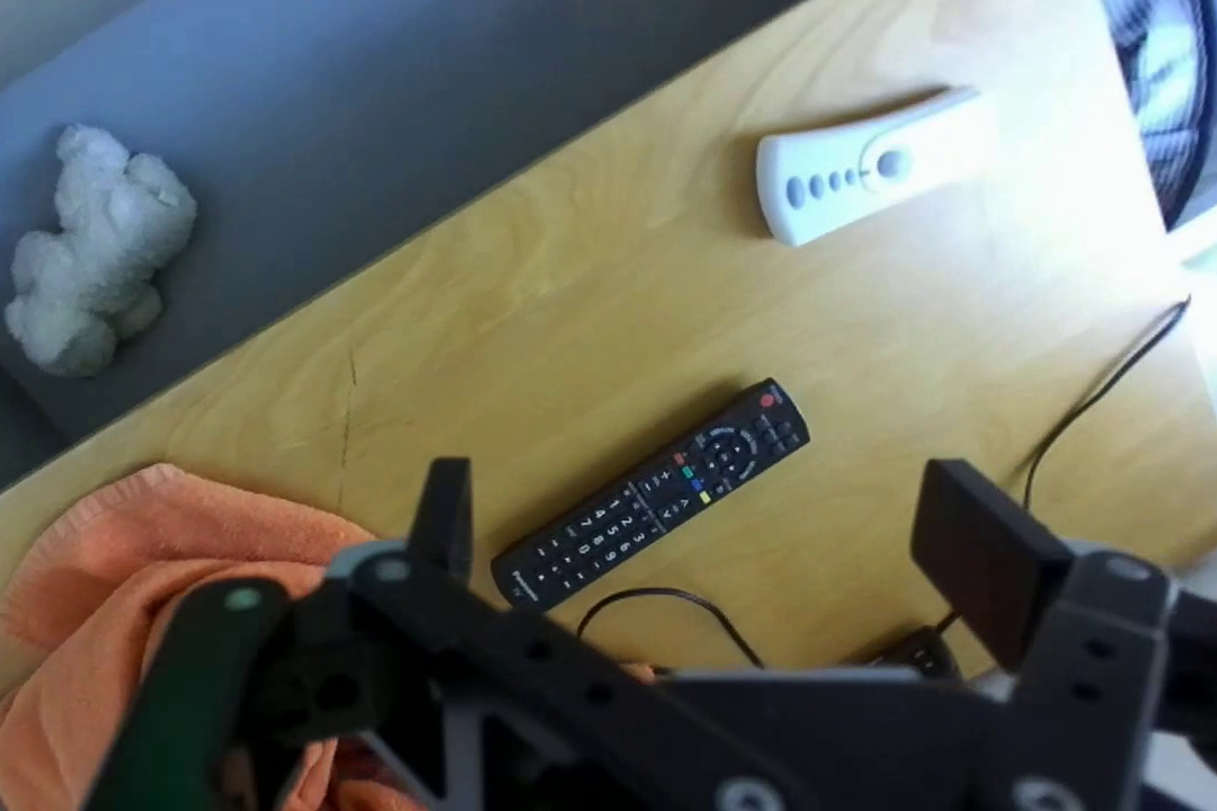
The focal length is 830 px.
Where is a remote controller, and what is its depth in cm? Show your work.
Location: (653, 497)
Opposite edges: (504, 596), (795, 404)
Apparent size = sqrt((795 - 504)**2 + (596 - 404)**2) = 349 px
True size ~ 21.1 cm
Distance from the camera = focal length * true size / apparent size = 830 * 21.1 / 349 = 50.2 cm
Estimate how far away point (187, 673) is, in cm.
9.3
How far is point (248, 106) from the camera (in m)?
0.636
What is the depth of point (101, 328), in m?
0.631
